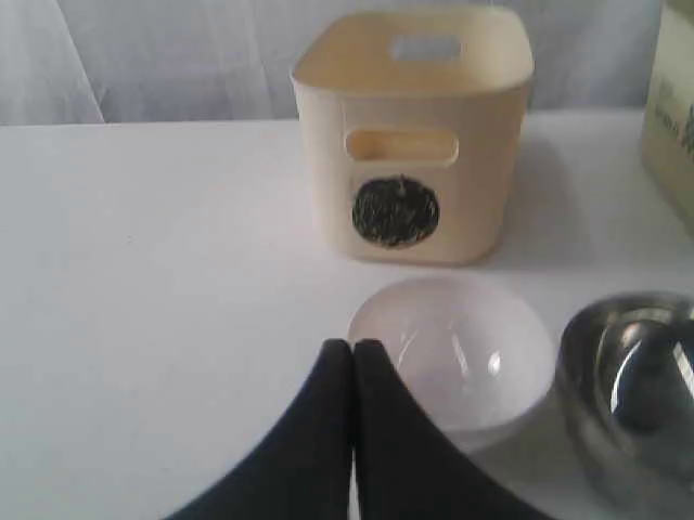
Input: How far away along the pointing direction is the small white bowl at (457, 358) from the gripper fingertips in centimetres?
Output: Around 19.6 cm to go.
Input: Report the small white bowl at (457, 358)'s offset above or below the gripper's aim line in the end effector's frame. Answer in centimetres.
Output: You'd move 12.4 cm down.
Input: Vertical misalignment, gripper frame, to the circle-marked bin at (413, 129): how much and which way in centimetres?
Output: Around 1.3 cm up, I think.
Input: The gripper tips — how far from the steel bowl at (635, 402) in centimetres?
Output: 20.6 cm in a straight line.
